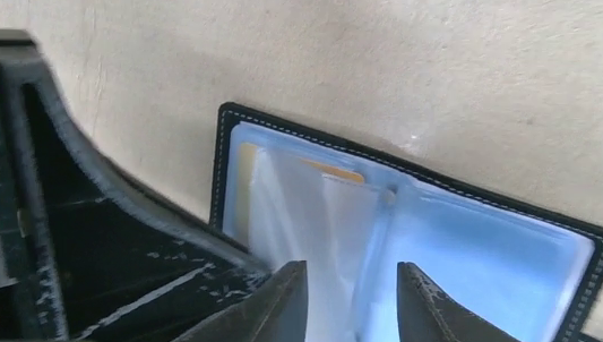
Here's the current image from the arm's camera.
(1) Along the viewing direction, how far away is the spot at pixel (x=321, y=130)?
A) 195 mm
B) 348 mm
Solution: A
(2) In terms of distance from the camera, does the spot at pixel (x=275, y=223) exceed the spot at pixel (x=569, y=62)?
A) Yes
B) No
Solution: A
(3) How far is the spot at pixel (x=446, y=60) to the spot at pixel (x=275, y=223)?
A) 95 mm
B) 51 mm
C) 177 mm
Solution: A
(4) camera to the spot at pixel (x=446, y=60) distance pls
A) 311 mm
B) 163 mm
C) 593 mm
Solution: B
(5) How far does the spot at pixel (x=534, y=316) lie from the point of view of this shot?
A) 349 mm
B) 161 mm
C) 74 mm
D) 756 mm
Solution: B
